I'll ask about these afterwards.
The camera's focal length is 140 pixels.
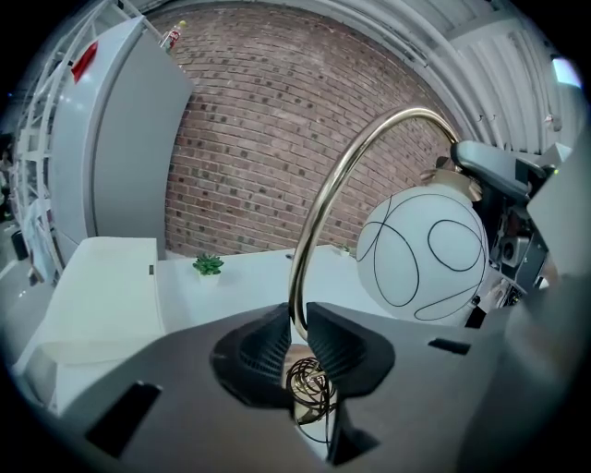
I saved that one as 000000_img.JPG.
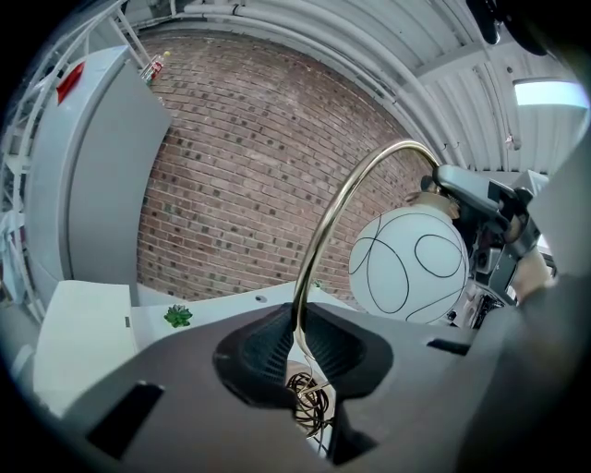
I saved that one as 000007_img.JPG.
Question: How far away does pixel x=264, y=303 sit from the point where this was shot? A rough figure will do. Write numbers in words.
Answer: Twenty-four inches.

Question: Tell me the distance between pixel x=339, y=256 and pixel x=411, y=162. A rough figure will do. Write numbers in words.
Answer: Fifty-five inches.

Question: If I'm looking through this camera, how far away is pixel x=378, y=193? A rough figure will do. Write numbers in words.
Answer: Forty-five inches.

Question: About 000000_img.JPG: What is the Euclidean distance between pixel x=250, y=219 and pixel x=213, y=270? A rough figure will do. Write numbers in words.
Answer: Twenty-four inches.

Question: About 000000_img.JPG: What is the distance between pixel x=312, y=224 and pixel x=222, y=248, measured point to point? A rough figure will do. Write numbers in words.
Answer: Forty inches.

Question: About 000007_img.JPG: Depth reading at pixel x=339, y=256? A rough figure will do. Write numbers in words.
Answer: Forty-five inches.

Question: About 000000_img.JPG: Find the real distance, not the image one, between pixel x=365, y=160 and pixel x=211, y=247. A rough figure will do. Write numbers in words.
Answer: Fifty inches.

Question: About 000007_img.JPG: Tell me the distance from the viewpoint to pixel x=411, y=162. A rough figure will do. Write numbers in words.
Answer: Forty-eight inches.

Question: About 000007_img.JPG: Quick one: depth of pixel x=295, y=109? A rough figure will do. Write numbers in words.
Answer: Thirty-one inches.

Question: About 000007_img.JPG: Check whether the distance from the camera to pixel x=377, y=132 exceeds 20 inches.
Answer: Yes.

